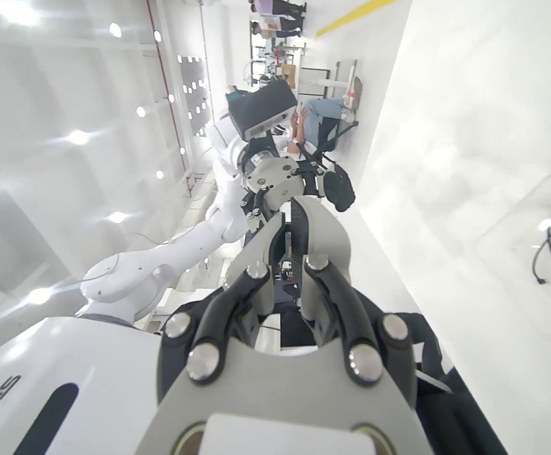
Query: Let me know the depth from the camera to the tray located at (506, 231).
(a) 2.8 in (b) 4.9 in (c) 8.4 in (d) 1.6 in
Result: c
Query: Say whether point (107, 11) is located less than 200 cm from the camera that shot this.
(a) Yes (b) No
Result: b
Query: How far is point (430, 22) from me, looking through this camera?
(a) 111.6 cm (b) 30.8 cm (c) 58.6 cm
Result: b
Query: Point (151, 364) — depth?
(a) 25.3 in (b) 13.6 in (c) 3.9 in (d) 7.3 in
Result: b
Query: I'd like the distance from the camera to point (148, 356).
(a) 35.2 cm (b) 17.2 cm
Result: a
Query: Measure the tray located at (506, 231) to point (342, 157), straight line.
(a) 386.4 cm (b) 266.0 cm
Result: b
